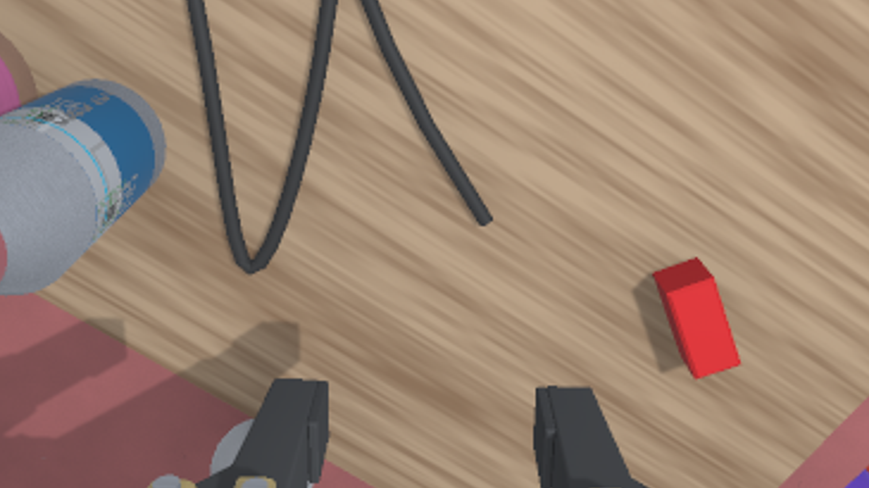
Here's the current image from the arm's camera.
Should the gripper go up or down in the onboard camera view so it's aimed squarely at the bottle at (15, 201)? Answer in JSON.
Answer:
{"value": "up"}
The block at (696, 317) sideways from the fingers: how far? [centimetres] Answer in JSON. Positive means right.
Answer:
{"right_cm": 10.0}
which direction should the robot hand go, and how much, to face the spot at pixel (296, 79) straight on
[centimetres] Answer in JSON. Count right and down as positive.
Answer:
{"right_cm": -5.3, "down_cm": -4.5}
